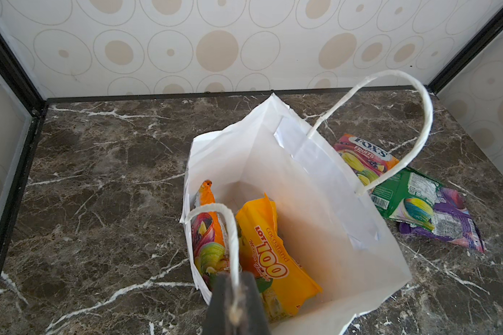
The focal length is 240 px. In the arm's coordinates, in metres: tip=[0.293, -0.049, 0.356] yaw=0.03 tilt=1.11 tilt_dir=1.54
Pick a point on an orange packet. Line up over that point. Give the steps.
Orange packet: pixel (268, 254)
Going straight down, the gripper lands at: (204, 328)
Error right in the picture ≈ 0.074 m
Error up in the picture ≈ 0.069 m
Picture right, in the arm's axes = (cos(yaw), sin(yaw)) = (cos(0.03), sin(0.03)) = (1.000, 0.030)
Picture up, in the arm's axes = (-sin(yaw), cos(yaw)) = (-0.030, 1.000)
Move = error right × picture right + error up × picture up = 0.074 × (1.000, 0.030) + 0.069 × (-0.030, 1.000) = (0.072, 0.071) m
New position = tip + move = (0.293, -0.049) + (0.072, 0.071) = (0.365, 0.022) m
Length of the move = √(0.072² + 0.071²) = 0.101 m
Lined up before moving (within 0.02 m)? 0.101 ≥ 0.02, so no
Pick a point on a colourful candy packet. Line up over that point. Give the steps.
Colourful candy packet: pixel (207, 243)
Going straight down, the gripper lands at: (204, 328)
Error right in the picture ≈ -0.006 m
Error up in the picture ≈ 0.080 m
Picture right, in the arm's axes = (cos(yaw), sin(yaw)) = (cos(0.03), sin(0.03)) = (1.000, 0.030)
Picture up, in the arm's axes = (-sin(yaw), cos(yaw)) = (-0.030, 1.000)
Move = error right × picture right + error up × picture up = -0.006 × (1.000, 0.030) + 0.080 × (-0.030, 1.000) = (-0.008, 0.080) m
New position = tip + move = (0.293, -0.049) + (-0.008, 0.080) = (0.285, 0.031) m
Length of the move = √((-0.008)² + 0.080²) = 0.080 m
Lined up before moving (within 0.02 m)? 0.080 ≥ 0.02, so no
